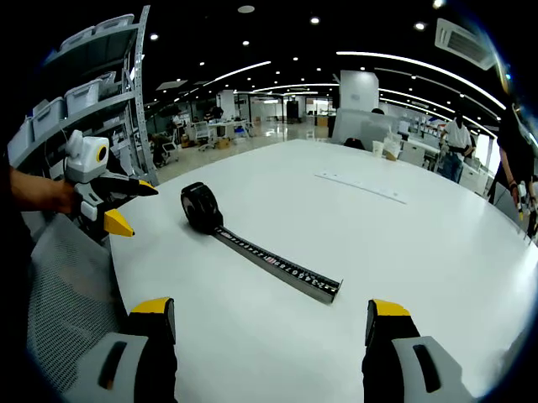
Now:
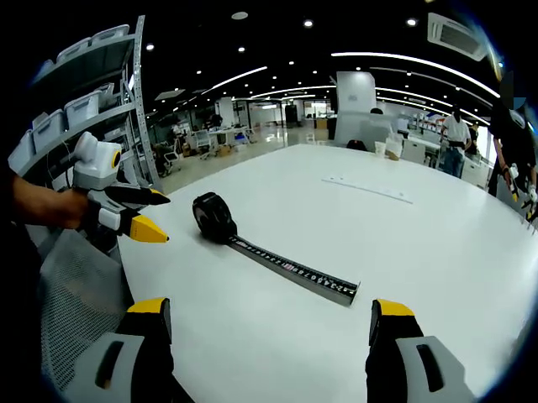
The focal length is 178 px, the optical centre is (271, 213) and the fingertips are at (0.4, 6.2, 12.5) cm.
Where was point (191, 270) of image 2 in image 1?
[176, 260]
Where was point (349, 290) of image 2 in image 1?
[330, 287]
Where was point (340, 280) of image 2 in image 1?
[322, 277]
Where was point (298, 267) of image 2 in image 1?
[279, 261]
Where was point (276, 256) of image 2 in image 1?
[259, 248]
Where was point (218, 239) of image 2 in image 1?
[204, 230]
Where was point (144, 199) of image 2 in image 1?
[132, 190]
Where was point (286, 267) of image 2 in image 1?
[268, 260]
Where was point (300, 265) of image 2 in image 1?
[282, 259]
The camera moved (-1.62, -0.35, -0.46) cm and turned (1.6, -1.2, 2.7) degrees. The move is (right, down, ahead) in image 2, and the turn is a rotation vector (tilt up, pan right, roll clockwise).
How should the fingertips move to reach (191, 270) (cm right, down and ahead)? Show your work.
Same point in image 1: (176, 260)
Lens distortion: too large to triangulate
Depth ≈ 26.2 cm
Right of the camera ≈ -13.3 cm
Down from the camera ≈ 9.4 cm
Offset = (right, down, depth) − fingertips = (-13.3, 9.4, 26.2) − (0.4, 6.2, 12.5) = (-13.7, 3.2, 13.7) cm
Between the fingers? no
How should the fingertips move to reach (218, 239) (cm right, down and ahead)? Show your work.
Same point in image 1: (204, 230)
Lens distortion: small
Without the rotation = (204, 230) rotated by (-1.6, 1.2, -2.7) degrees = (209, 238)
Parallax in x = 209 − 218 = -9 px, too small to triangulate
Depth ≈ 31.9 cm
Right of the camera ≈ -10.0 cm
Down from the camera ≈ 4.8 cm
Offset = (right, down, depth) − fingertips = (-10.0, 4.8, 31.9) − (0.4, 6.2, 12.5) = (-10.4, -1.4, 19.4) cm
Between the fingers? no
